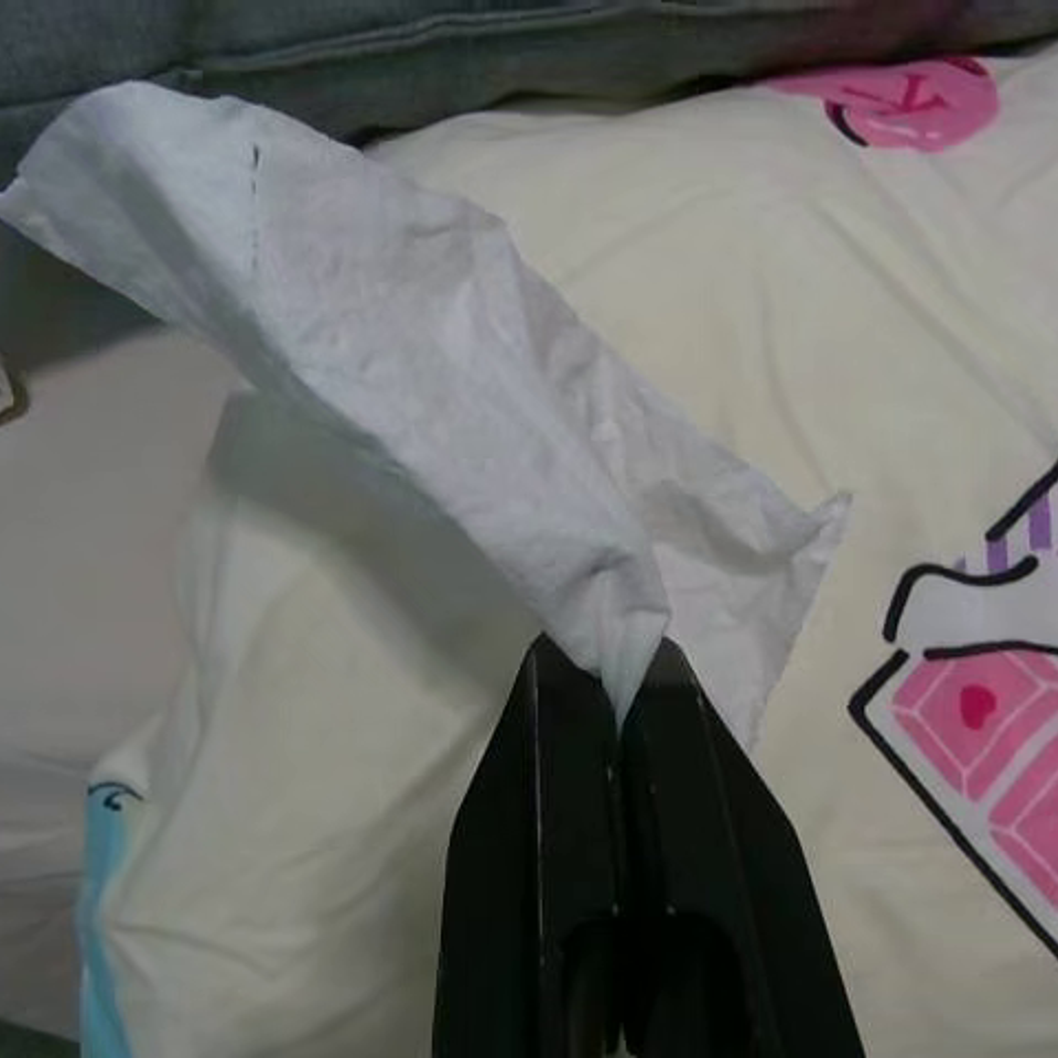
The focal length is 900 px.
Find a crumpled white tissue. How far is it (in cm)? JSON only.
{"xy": [411, 417], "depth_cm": 9.5}
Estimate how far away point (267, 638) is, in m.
0.182
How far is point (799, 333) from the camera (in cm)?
20.2
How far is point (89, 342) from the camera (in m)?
0.290
